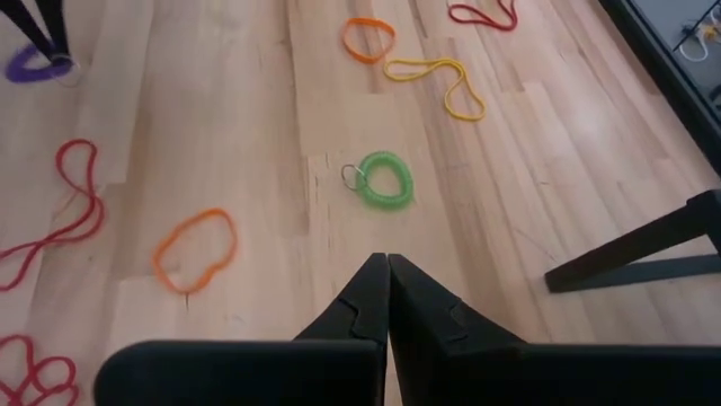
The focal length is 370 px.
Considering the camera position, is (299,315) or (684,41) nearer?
(299,315)

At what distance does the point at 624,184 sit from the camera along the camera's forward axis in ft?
1.070

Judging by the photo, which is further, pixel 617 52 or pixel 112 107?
pixel 617 52

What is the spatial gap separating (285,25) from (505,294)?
0.334m

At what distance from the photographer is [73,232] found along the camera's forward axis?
0.856ft

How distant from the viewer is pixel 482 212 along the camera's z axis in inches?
11.78

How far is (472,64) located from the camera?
0.379 m

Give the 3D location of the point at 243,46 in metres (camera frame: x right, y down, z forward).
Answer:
(-0.113, -0.157, 0.361)

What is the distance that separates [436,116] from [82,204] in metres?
0.301

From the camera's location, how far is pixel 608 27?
1.415 ft

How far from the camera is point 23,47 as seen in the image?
13.13 inches

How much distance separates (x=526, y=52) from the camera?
0.397m

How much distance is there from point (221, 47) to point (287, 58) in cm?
6.6

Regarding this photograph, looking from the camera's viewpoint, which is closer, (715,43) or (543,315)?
(543,315)

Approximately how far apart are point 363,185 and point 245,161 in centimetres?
10.0

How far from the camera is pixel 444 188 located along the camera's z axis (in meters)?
0.307

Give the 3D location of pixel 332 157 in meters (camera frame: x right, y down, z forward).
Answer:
(-0.021, -0.040, 0.311)
